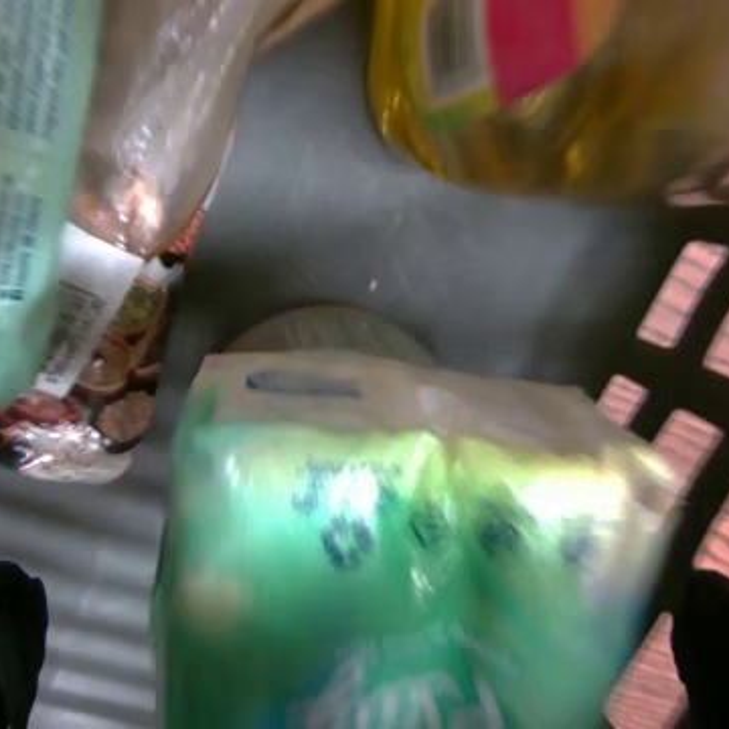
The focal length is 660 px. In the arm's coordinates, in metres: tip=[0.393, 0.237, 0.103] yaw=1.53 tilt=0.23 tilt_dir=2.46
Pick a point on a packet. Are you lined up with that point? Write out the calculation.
Packet: pixel (420, 525)
Where the gripper would land: (304, 408)
Offset right in the image ≈ 0.003 m
Offset up in the image ≈ 0.027 m (measured in the arm's xy plane; from this camera angle, the point appears below the landing spot)
Image right, in the arm's axes = (cos(yaw), sin(yaw)) = (cos(1.53), sin(1.53)) = (0.041, 0.999)
Image up, in the arm's axes = (-sin(yaw), cos(yaw)) = (-0.999, 0.041)
Move = offset right × image right + offset up × image up = 0.003 × (0.041, 0.999) + 0.027 × (-0.999, 0.041) = (-0.027, 0.004) m
New position = tip + move = (0.393, 0.237) + (-0.027, 0.004) = (0.366, 0.241) m
Distance to move = √((-0.027)² + 0.004²) = 0.027 m
Lined up (within 0.02 m)? 0.027 ≥ 0.02, so no
